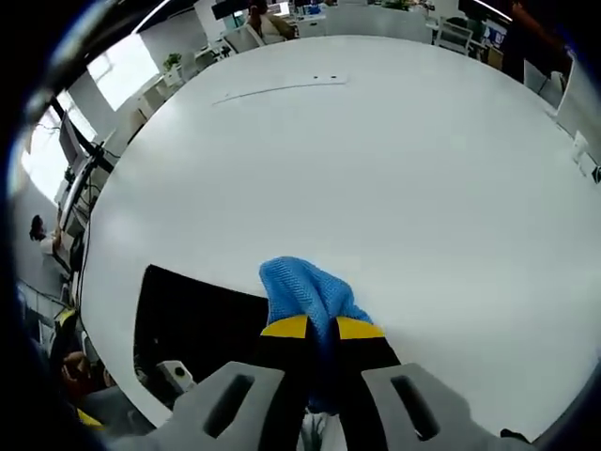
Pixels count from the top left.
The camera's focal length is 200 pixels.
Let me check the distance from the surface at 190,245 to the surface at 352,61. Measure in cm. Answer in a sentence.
A straight line from the surface at 190,245 to the surface at 352,61 would be 47.0 cm long.
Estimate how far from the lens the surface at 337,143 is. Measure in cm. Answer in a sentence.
The depth of the surface at 337,143 is 20.0 cm.
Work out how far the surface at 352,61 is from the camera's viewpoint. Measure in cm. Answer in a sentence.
Looking through the camera, the surface at 352,61 is about 31.7 cm away.
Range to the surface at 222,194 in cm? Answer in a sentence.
The surface at 222,194 sits 19.5 cm from the camera.
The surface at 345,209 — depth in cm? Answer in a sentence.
The surface at 345,209 is at a depth of 16.4 cm.
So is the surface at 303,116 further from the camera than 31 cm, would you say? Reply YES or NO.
NO.
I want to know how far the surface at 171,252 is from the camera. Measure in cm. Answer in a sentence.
The camera is separated from the surface at 171,252 by 17.5 cm.
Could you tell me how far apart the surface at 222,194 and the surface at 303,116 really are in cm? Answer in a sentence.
The Euclidean distance from the surface at 222,194 to the surface at 303,116 measures 14.7 cm.
